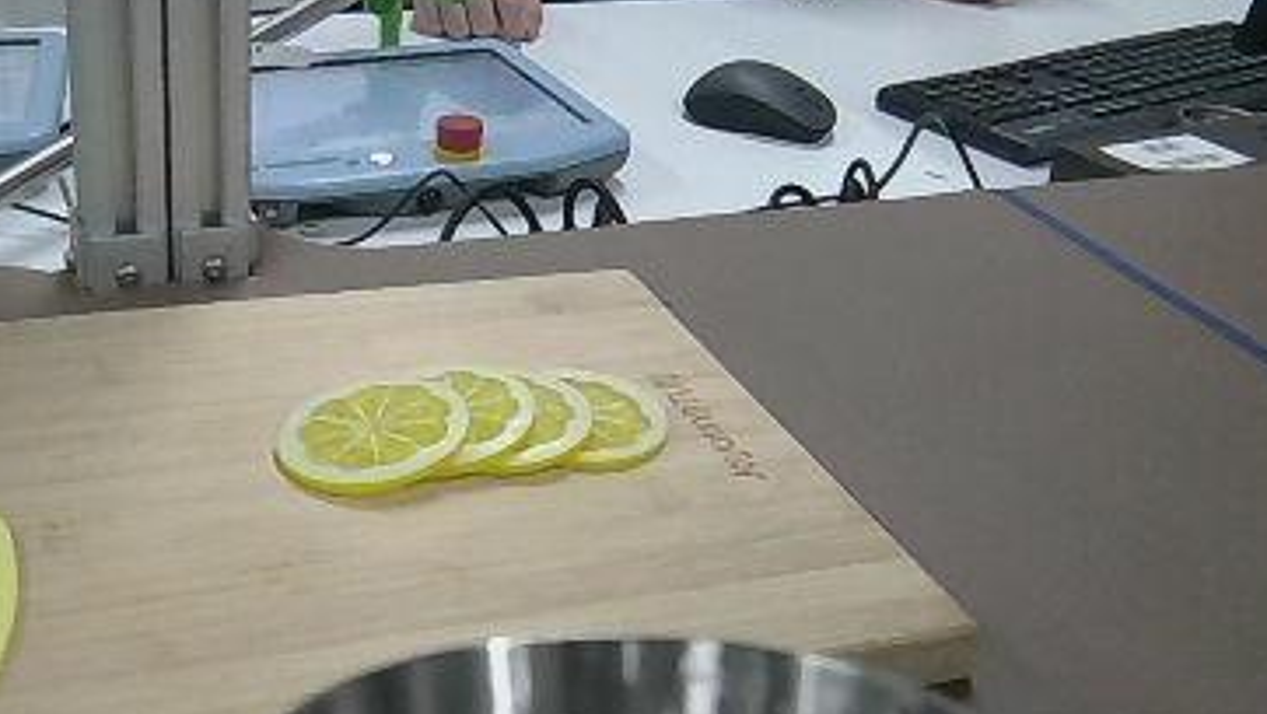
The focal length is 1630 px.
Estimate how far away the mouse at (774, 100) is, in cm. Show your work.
Actual size ≈ 10.0 cm
Edges: (692, 88), (834, 110)
Apparent size = √((834 - 692)² + (110 - 88)²) = 144 px
Distance from the camera = focal length · actual size / apparent size = 1630 · 10.0 / 144 = 113.2 cm
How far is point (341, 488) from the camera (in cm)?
46.8
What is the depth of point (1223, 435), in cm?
57.7
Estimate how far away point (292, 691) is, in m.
0.393
